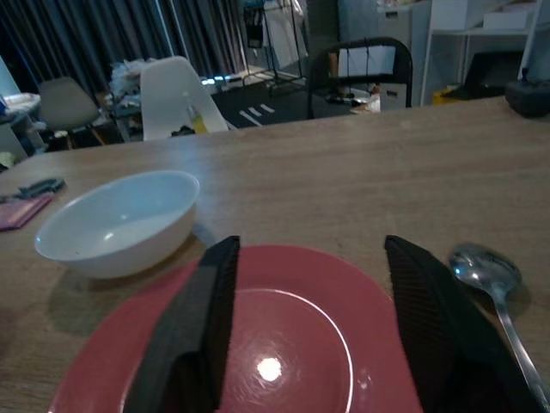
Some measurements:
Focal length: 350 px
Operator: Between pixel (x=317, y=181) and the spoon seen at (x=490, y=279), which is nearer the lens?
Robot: The spoon seen at (x=490, y=279) is closest.
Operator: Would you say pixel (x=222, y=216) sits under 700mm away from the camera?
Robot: yep
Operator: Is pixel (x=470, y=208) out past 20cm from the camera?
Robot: yep
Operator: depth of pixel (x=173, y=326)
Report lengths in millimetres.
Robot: Roughly 69mm from the viewpoint.
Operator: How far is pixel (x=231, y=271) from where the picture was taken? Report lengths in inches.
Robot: Estimated at 3.6in.
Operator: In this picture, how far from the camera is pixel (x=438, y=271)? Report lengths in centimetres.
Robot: 8.4cm, roughly.
